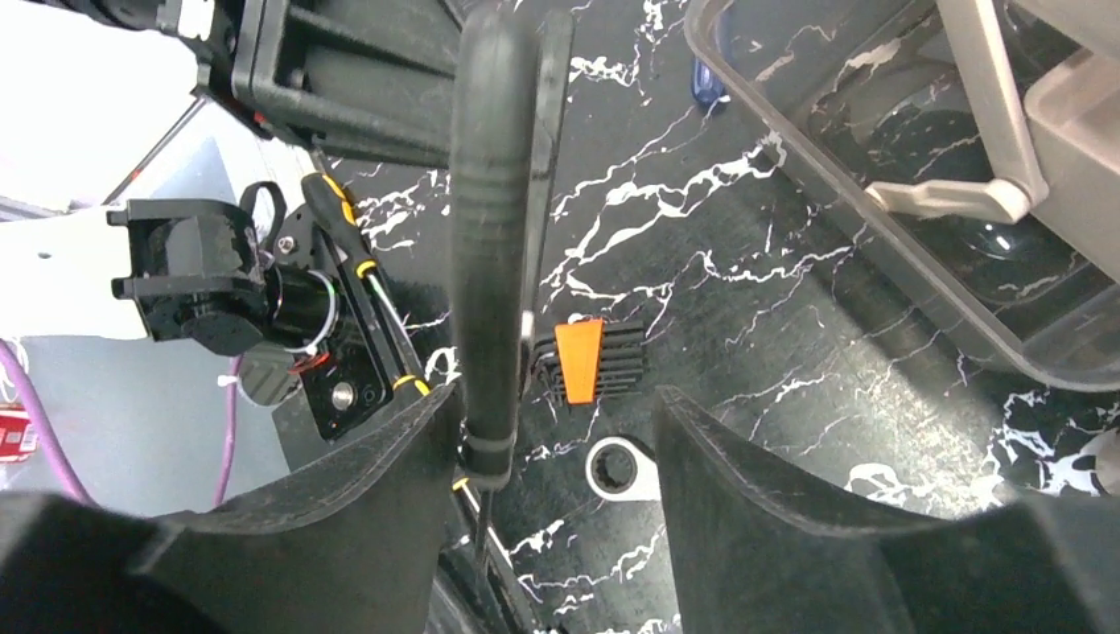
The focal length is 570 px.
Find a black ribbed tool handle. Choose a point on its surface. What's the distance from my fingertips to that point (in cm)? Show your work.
Where the fingertips would meet: pixel (553, 396), depth ~ 14.9 cm
Black ribbed tool handle: pixel (495, 78), depth ~ 6.9 cm
Forward = object depth - fingertip depth = 6.9 - 14.9 = -8.0 cm
Right of the fingertips ~ -0.6 cm
Down from the fingertips ~ -4.9 cm
Straight-line distance = sqrt(forward**2 + right**2 + down**2) = sqrt((-8.0)**2 + (-0.6)**2 + (-4.9)**2) = 9.4 cm
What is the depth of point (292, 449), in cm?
44.9
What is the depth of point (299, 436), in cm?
44.9
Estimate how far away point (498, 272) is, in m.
0.083
